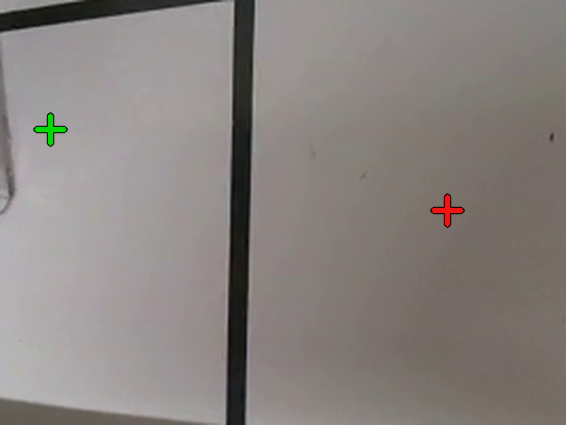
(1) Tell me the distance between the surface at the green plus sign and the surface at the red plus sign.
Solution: ~3.2 inches
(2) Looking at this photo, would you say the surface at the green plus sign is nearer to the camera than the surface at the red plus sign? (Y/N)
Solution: N
